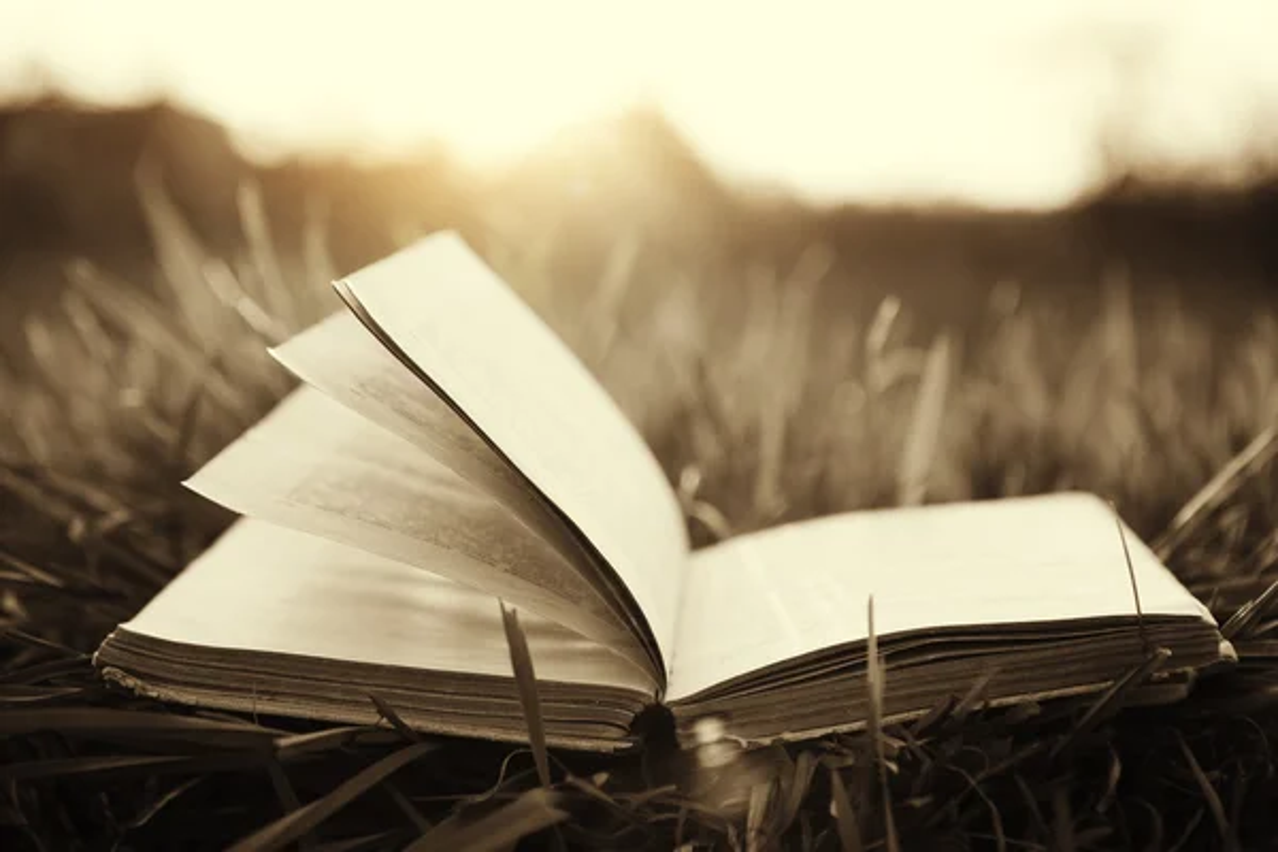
> Which is the more distant of the dry grass blade at (527, 691) and the book page at (908, 580)?
The book page
> Straight-line distance, the curled page at (397, 512) to the dry grass blade at (527, 691)?
About 6.4 cm
> Length of the open book?
About 25.1 cm
